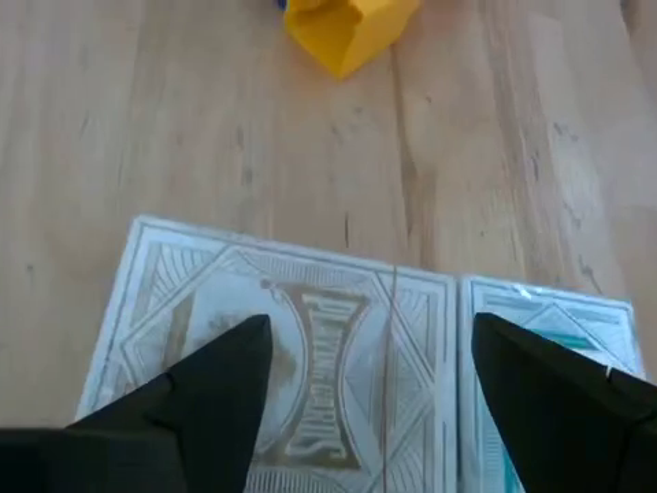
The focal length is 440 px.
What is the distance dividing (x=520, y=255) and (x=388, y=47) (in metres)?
0.079

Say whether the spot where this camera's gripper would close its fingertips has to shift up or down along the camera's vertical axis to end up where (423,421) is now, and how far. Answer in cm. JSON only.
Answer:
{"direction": "down", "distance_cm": 2.3}

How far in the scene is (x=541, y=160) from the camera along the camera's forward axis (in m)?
0.152

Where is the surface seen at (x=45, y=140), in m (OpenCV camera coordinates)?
(-0.069, -0.026, 0.107)

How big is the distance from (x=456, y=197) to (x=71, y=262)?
0.105m

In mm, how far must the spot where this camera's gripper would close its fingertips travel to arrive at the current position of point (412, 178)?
50

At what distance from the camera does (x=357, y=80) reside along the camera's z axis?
137 millimetres

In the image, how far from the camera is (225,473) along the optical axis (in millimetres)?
74

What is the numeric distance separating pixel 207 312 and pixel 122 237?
27 millimetres

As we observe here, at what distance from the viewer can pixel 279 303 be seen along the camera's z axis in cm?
11.1

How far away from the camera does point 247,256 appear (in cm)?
11.2

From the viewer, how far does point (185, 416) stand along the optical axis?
0.197 feet

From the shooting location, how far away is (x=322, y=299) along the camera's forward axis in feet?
0.377

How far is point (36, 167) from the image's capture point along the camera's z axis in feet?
0.346

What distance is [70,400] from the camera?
0.313 feet

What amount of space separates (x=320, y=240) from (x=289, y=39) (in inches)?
2.48

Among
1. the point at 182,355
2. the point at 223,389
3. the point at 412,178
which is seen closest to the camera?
the point at 223,389

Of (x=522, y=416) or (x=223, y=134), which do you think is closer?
(x=522, y=416)

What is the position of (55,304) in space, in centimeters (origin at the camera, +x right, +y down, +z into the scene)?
(-6.2, 1.3, 10.0)

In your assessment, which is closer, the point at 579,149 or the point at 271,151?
the point at 271,151

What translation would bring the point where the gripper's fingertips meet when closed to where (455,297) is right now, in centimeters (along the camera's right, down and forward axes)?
(2.5, -0.6, 1.3)

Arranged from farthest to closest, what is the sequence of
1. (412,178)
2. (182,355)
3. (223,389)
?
1. (412,178)
2. (182,355)
3. (223,389)

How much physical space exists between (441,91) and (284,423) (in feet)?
0.370

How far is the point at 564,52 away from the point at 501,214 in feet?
0.263

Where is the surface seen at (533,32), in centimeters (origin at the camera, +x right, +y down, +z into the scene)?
(7.7, -8.1, 16.6)

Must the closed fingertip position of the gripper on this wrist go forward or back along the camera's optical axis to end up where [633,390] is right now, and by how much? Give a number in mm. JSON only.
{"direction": "back", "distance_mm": 44}
